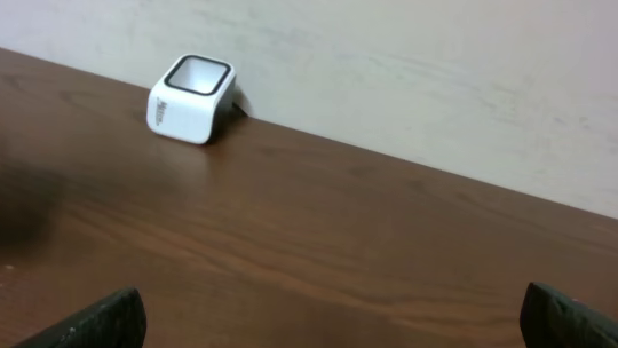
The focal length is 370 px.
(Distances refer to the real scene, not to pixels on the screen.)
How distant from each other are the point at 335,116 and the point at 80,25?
0.429m

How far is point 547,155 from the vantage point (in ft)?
1.810

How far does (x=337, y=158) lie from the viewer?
0.551m

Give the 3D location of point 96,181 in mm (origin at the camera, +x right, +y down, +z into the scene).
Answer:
(-219, 8, 394)

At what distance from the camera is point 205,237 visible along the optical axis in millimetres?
354

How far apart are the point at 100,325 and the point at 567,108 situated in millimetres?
620

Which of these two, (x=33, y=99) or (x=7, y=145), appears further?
(x=33, y=99)

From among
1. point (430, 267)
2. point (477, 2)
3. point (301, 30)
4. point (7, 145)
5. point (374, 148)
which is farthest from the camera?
point (374, 148)

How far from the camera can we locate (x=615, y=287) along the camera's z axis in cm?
40.9

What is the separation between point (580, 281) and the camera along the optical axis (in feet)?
1.341

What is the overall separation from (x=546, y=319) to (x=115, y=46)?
688mm

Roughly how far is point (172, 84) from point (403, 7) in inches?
12.89

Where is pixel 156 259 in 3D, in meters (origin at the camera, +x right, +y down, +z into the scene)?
(-0.129, 0.072, 0.319)

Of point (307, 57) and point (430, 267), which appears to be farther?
point (307, 57)

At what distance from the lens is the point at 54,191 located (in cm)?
36.8

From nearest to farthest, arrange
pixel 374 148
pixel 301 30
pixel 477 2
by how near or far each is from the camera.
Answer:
pixel 477 2, pixel 301 30, pixel 374 148

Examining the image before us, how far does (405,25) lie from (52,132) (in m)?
0.474

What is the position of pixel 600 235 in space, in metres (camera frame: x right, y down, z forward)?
(0.426, 0.089, 0.513)

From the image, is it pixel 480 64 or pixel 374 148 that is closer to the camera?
pixel 480 64

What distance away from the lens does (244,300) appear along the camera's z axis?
30.0 centimetres

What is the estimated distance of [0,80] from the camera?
55.1 cm

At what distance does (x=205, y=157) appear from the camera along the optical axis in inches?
18.87

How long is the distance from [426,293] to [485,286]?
0.244 ft
